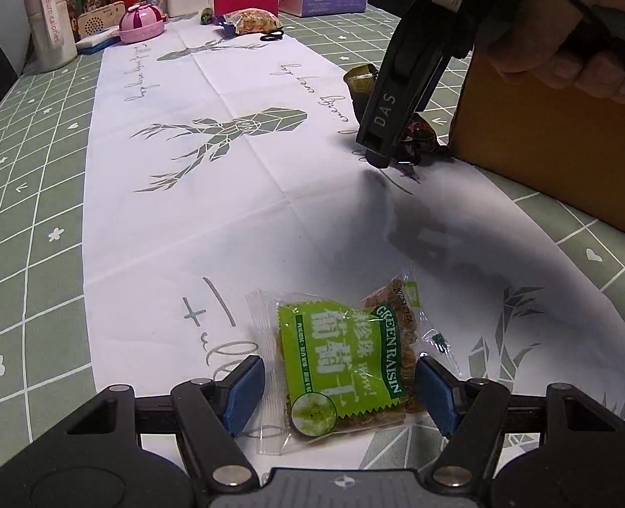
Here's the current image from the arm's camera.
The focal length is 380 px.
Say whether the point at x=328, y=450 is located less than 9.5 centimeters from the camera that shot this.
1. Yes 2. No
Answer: 2.
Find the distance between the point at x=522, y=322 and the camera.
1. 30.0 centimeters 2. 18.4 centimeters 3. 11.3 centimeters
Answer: 2.
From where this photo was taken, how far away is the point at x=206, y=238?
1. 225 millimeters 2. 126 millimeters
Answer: 1.
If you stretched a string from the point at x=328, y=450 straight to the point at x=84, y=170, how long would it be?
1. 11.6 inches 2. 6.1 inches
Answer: 1.
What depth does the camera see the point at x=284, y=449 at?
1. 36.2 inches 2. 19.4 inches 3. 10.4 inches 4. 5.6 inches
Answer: 4.
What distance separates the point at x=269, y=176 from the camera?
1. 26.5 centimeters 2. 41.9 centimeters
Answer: 1.
